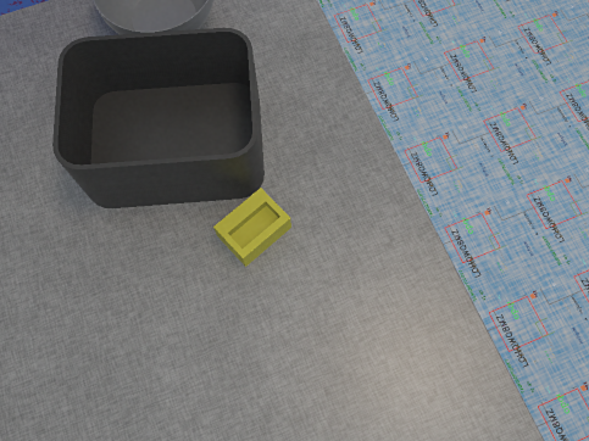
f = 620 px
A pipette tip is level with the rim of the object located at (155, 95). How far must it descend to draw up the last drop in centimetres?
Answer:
9 cm
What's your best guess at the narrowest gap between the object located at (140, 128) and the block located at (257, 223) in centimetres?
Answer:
1 cm
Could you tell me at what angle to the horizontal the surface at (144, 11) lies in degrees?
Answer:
0 degrees
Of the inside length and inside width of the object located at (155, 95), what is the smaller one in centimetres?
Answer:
14 cm
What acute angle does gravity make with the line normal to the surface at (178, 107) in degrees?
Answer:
0 degrees
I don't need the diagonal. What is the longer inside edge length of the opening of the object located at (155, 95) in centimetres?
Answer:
19 cm
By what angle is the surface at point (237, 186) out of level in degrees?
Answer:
90 degrees
